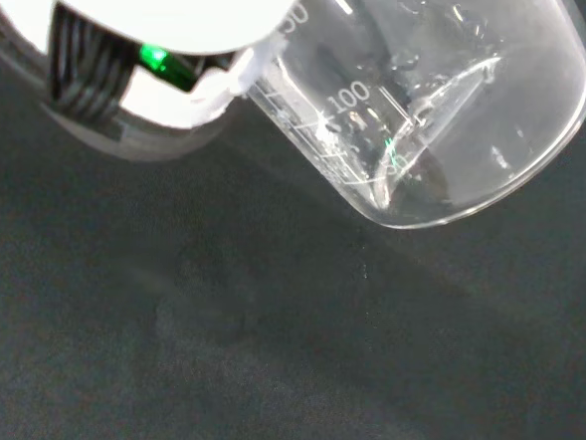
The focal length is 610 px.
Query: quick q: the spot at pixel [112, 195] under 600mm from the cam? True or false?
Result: true
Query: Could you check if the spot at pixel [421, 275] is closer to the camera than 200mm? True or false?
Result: false
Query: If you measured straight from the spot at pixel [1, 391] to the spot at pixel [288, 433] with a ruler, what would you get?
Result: roughly 112mm
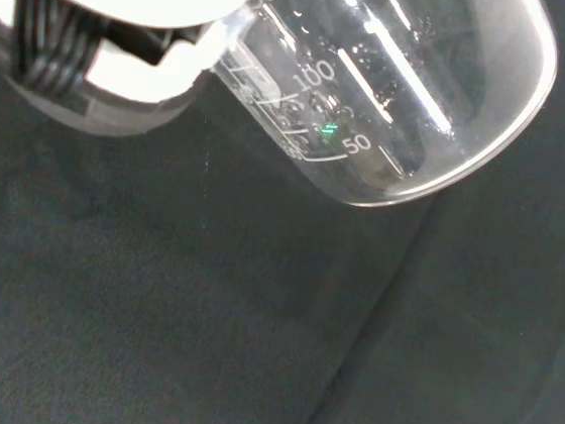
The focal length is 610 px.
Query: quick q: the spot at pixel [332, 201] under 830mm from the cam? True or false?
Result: true
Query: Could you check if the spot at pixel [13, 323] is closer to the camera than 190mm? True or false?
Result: false
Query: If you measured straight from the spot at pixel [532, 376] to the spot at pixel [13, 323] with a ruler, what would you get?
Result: roughly 402mm
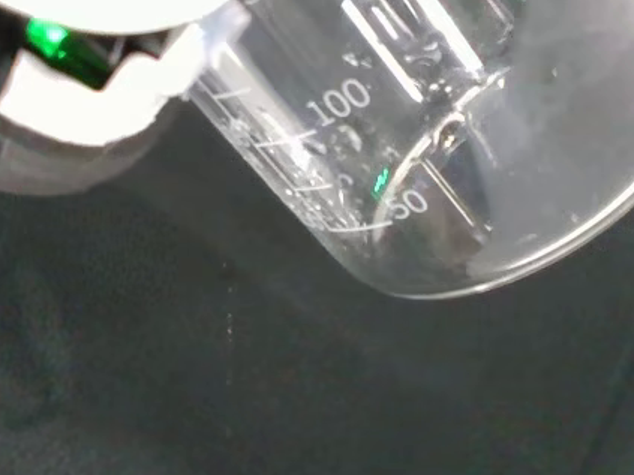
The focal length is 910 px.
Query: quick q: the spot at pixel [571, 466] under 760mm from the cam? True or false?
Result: true
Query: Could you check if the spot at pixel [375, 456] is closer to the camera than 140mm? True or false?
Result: false
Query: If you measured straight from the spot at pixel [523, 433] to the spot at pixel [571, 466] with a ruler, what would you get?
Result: roughly 28mm
